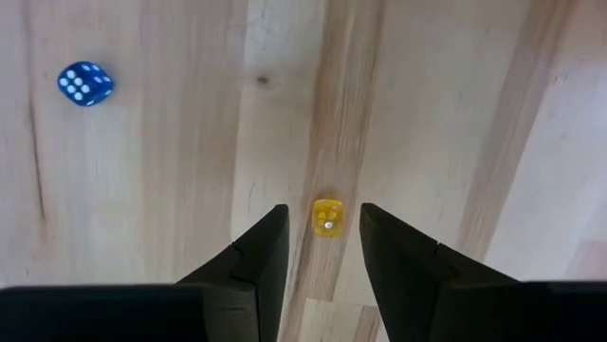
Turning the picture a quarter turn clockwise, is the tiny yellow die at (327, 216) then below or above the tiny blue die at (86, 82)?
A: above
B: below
B
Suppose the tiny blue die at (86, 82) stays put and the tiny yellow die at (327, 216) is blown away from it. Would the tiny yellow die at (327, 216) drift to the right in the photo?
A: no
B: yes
B
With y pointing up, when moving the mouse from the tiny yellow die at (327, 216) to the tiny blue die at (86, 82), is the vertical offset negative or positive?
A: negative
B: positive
B
